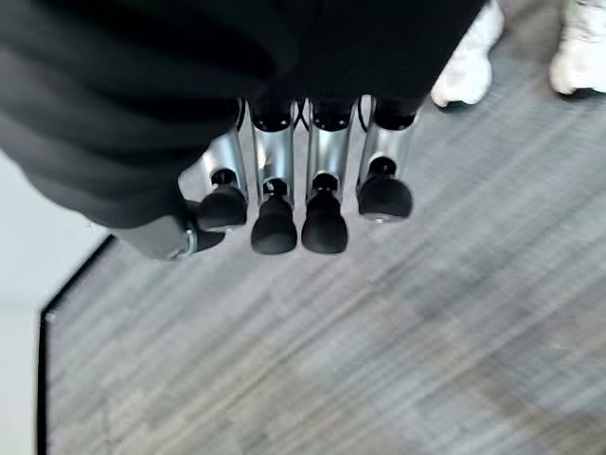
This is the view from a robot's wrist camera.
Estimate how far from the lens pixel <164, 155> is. 0.072 metres.
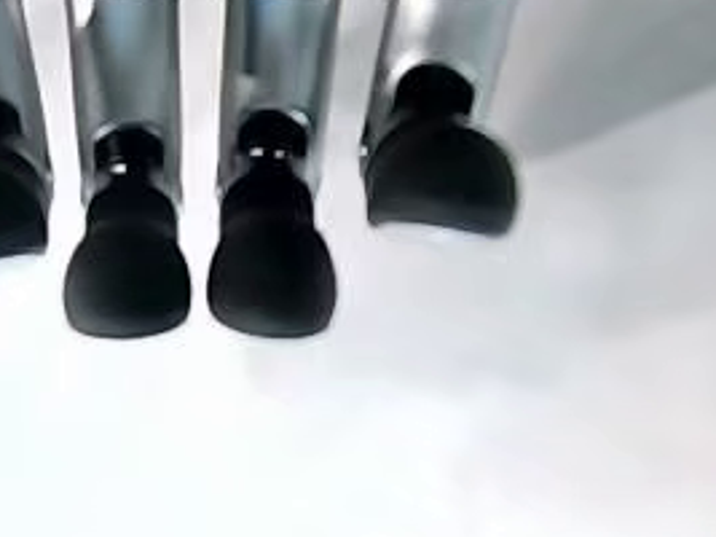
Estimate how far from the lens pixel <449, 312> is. 0.221 metres.
